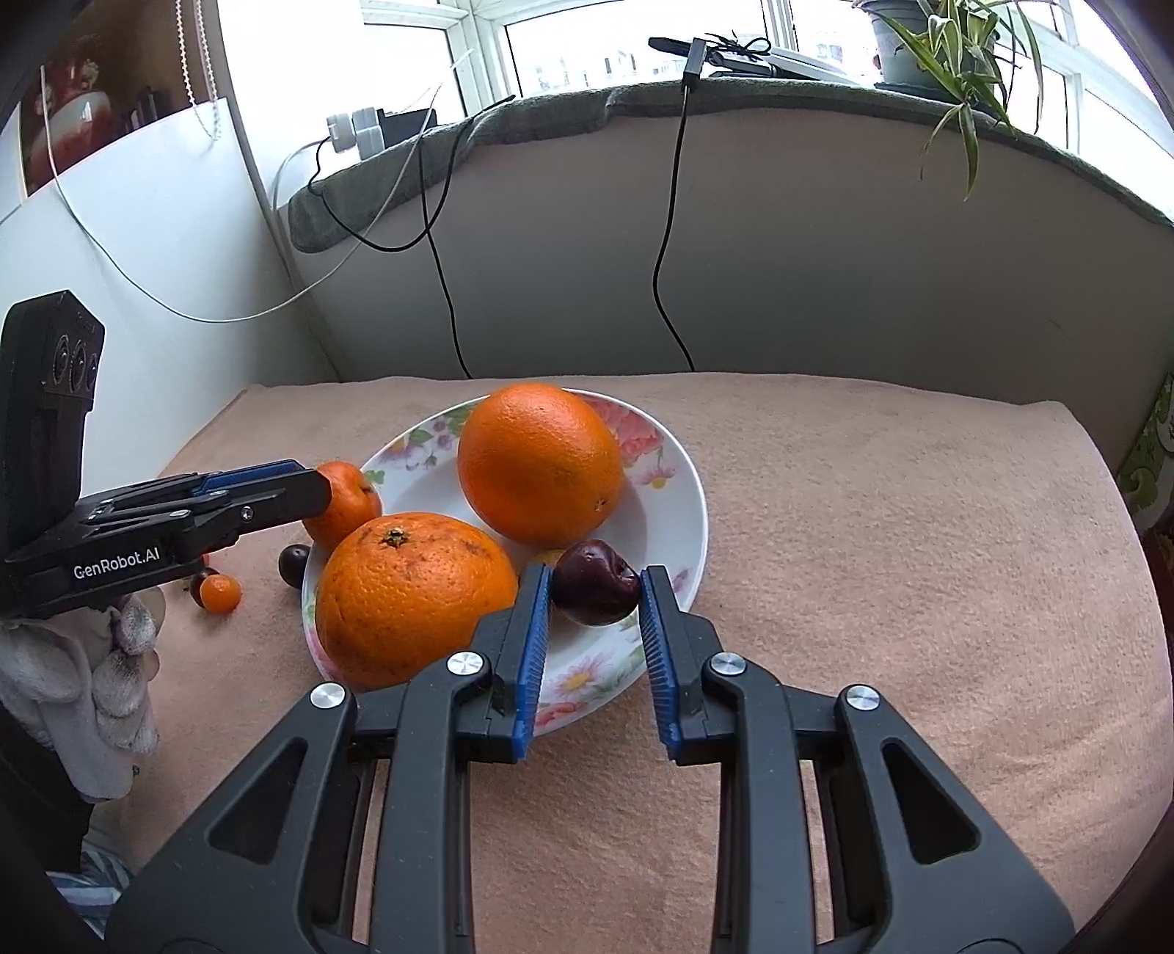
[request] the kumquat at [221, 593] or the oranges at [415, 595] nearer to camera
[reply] The oranges is in front.
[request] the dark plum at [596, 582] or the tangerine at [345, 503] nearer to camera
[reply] The dark plum is in front.
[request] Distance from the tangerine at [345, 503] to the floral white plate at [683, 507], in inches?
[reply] Best guess: 5.5 inches.
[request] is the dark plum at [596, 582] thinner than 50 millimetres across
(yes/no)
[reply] yes
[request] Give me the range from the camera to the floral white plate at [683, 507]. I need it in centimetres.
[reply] About 17.1 centimetres from the camera.
